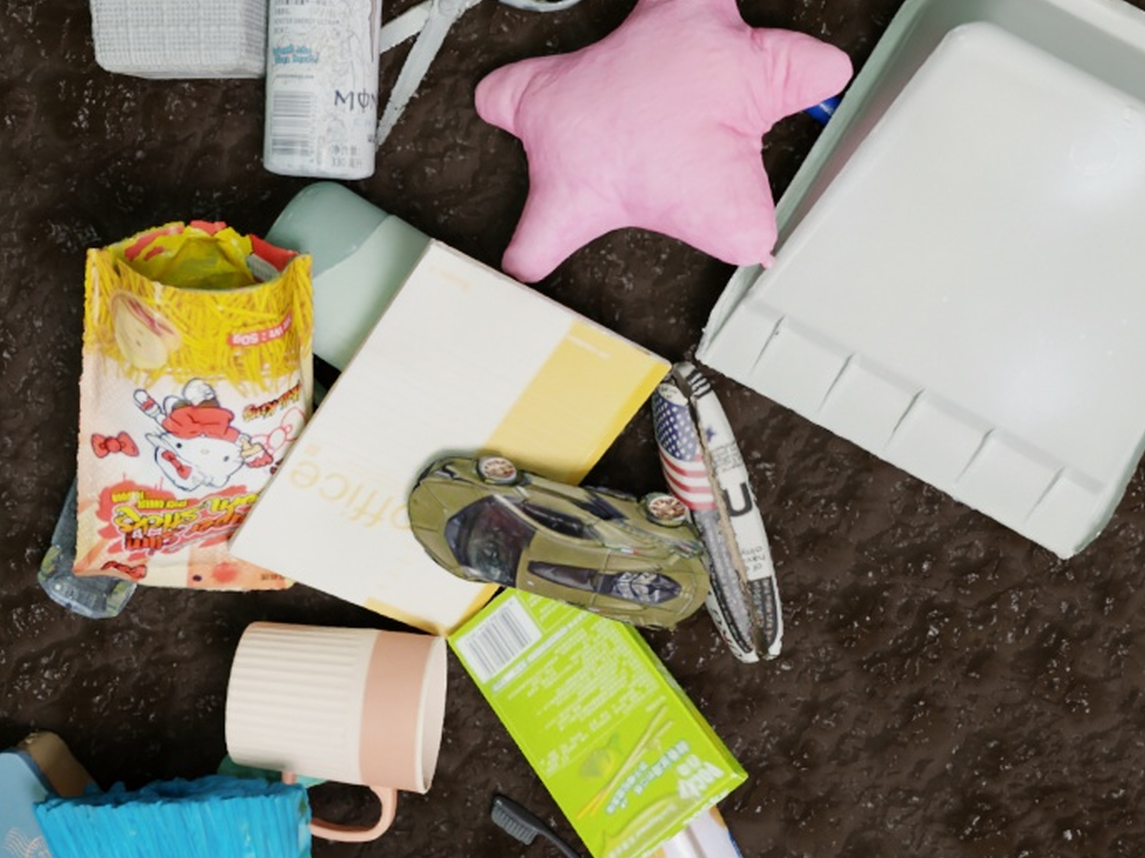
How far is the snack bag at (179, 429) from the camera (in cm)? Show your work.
Endpoints: (204, 221), (188, 588)
Physical span: about 18.8 cm
Span in the image = sqrt((204 - 188)^2 + (588 - 221)^2) = 367 px
Focal length: about 1530 px
Depth = focal length * physical span / span in the image = 1530 * 18.8 / 367 = 78.4 cm
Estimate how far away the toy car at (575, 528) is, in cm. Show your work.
Endpoints: (408, 506), (709, 576)
Physical span: about 15.6 cm
Span in the image = sqrt((709 - 408)^2 + (576 - 506)^2) = 309 px
Depth = focal length * physical span / span in the image = 1530 * 15.6 / 309 = 77.2 cm
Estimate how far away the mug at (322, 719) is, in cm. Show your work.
Endpoints: (224, 731), (442, 731)
Physical span: about 11.8 cm
Span in the image = 442 - 224 = 218 px
Depth = focal length * physical span / span in the image = 1530 * 11.8 / 218 = 82.8 cm
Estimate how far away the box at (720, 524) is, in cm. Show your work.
Endpoints: (674, 365), (771, 659)
Physical span: about 16.2 cm
Span in the image = sqrt((771 - 674)^2 + (659 - 365)^2) = 310 px
Depth = focal length * physical span / span in the image = 1530 * 16.2 / 310 = 80.0 cm
